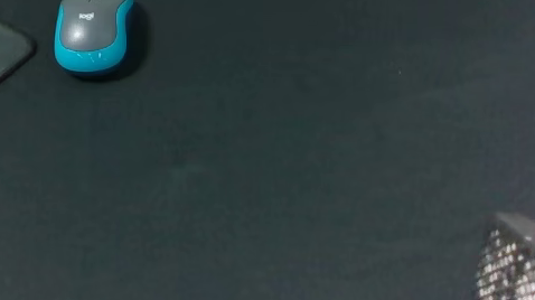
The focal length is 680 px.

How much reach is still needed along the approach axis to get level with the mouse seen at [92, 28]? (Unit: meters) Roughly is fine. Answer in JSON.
{"value_m": 0.38}
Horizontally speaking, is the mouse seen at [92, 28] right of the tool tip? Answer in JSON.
{"value": false}
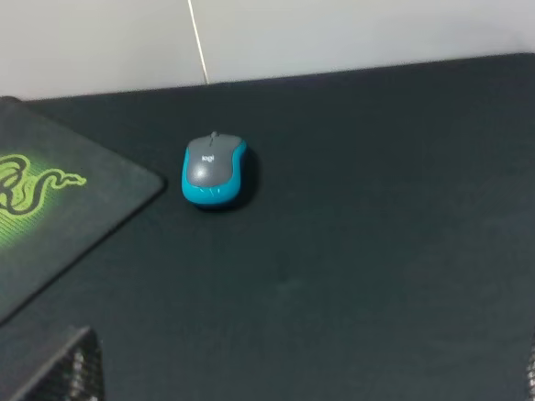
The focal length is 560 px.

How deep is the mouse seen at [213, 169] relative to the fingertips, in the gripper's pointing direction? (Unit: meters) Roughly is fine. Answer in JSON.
{"value_m": 0.38}
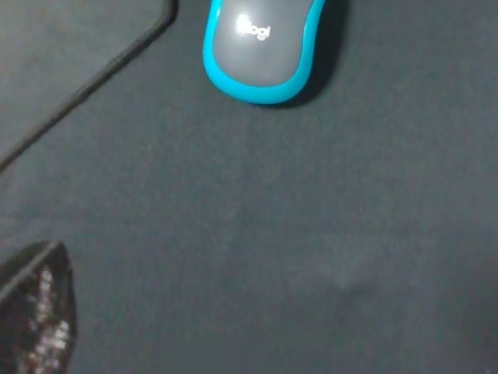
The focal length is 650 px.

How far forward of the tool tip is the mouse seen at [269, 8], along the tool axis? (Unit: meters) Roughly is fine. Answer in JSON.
{"value_m": 0.20}
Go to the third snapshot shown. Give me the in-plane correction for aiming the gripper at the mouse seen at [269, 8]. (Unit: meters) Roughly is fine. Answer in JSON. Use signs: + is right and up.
{"right_m": -0.01, "up_m": 0.00}
